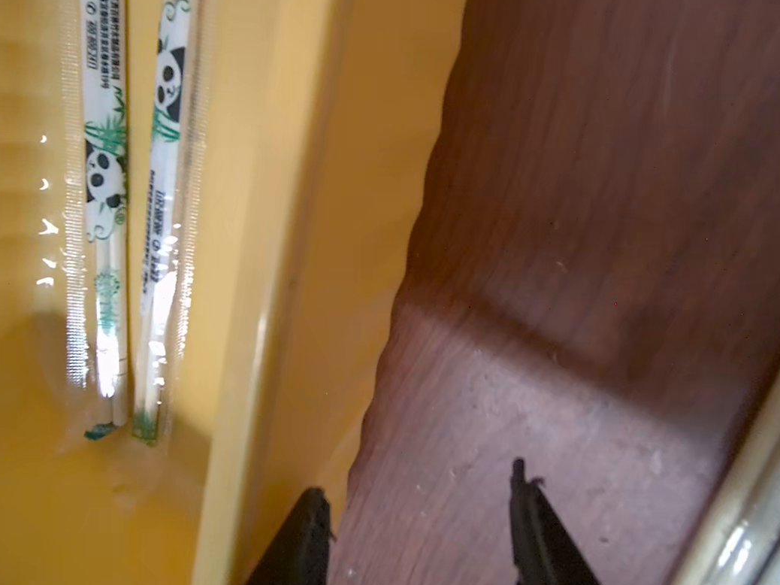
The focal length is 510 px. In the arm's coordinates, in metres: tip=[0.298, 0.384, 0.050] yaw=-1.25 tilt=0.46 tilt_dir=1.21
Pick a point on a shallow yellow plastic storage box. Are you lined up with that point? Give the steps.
Shallow yellow plastic storage box: at (40, 568)
Where the gripper would land: (483, 426)
Offset right in the image ≈ -0.113 m
Offset up in the image ≈ -0.043 m
Image right, in the arm's axes = (cos(yaw), sin(yaw)) = (cos(-1.25), sin(-1.25)) = (0.315, -0.949)
Image up, in the arm's axes = (-sin(yaw), cos(yaw)) = (0.949, 0.315)
Move = offset right * image right + offset up * image up = -0.113 * (0.315, -0.949) + (-0.043) * (0.949, 0.315) = (-0.076, 0.094) m
New position = tip + move = (0.298, 0.384) + (-0.076, 0.094) = (0.222, 0.478) m
Distance to move = sqrt((-0.076)^2 + 0.094^2) = 0.121 m
Lined up (within 0.02 m)? 0.121 >= 0.02, so no
